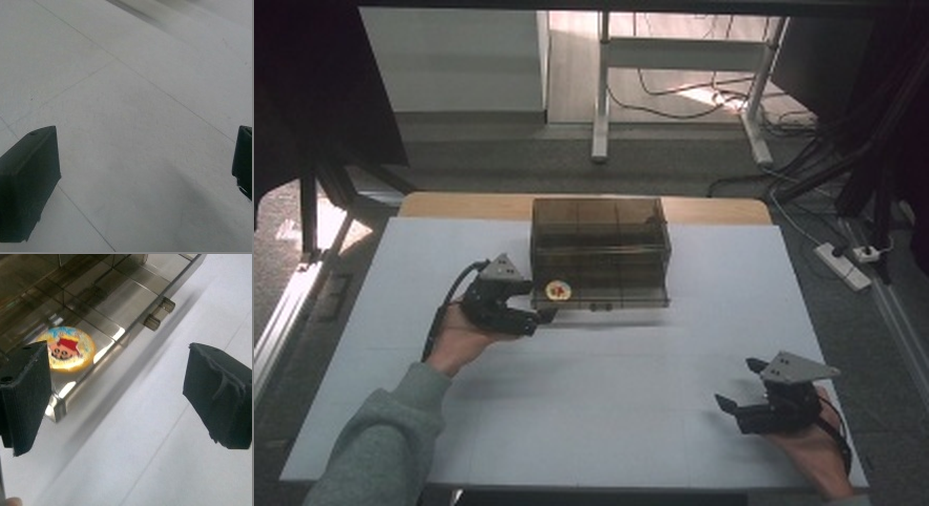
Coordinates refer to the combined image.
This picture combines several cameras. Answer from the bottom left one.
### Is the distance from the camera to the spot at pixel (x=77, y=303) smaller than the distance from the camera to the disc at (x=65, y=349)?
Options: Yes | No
No

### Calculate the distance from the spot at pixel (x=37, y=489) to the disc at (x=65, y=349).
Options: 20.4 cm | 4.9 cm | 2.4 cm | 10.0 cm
10.0 cm

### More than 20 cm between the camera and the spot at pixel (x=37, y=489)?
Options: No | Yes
No

